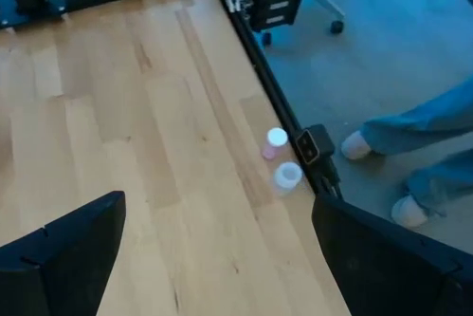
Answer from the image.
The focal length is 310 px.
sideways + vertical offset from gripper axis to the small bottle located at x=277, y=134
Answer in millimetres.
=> 105 to the right; 62 down
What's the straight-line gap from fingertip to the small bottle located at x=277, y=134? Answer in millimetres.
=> 332
